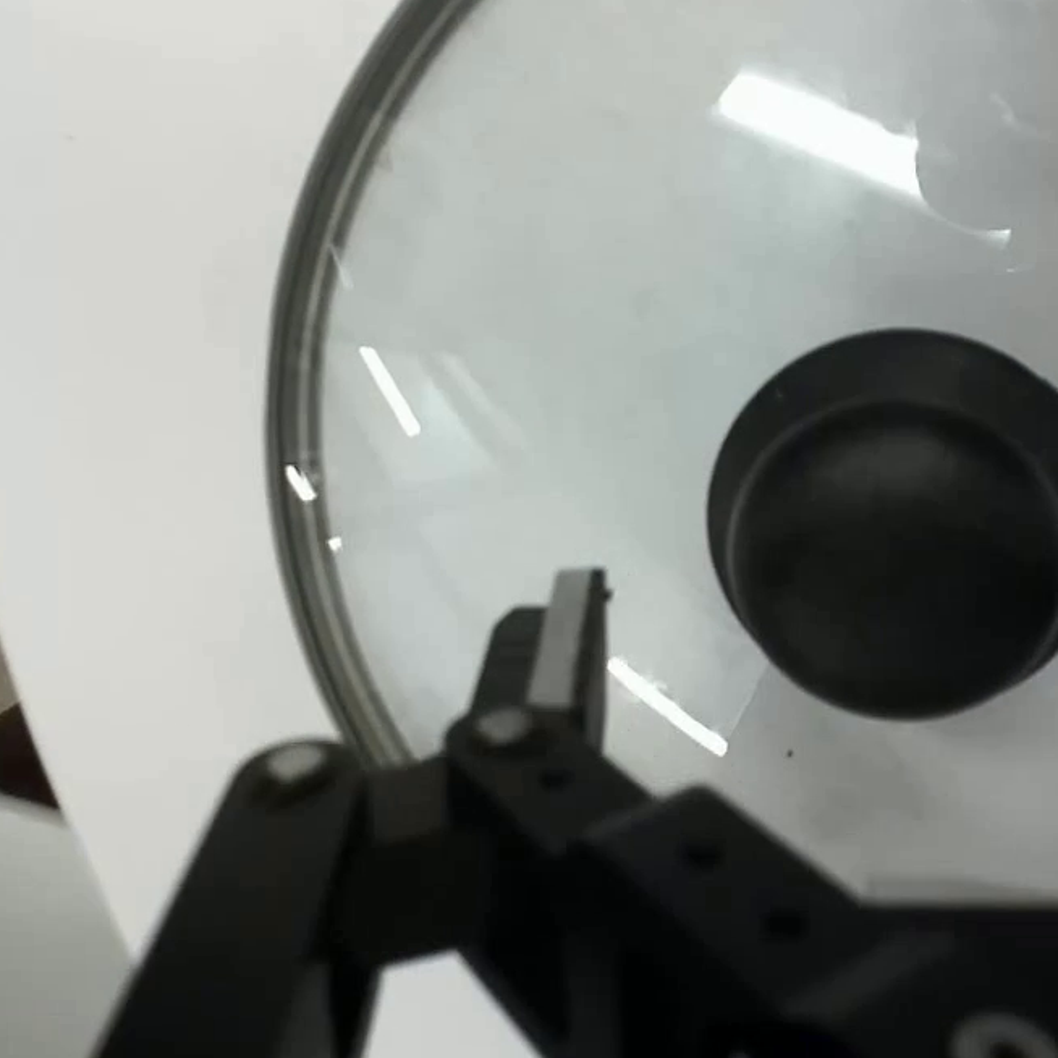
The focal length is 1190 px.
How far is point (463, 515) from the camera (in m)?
0.241
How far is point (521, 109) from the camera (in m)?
0.221
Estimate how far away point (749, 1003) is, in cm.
8.0
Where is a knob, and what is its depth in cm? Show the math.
Pixel: (897, 533)
Edges: (822, 347), (996, 694)
Size in pixels = √((996 - 822)² + (694 - 347)²) = 388 px
Actual size ≈ 5.6 cm
Distance = focal length × actual size / size in pixels = 1190 × 5.6 / 388 = 17.2 cm
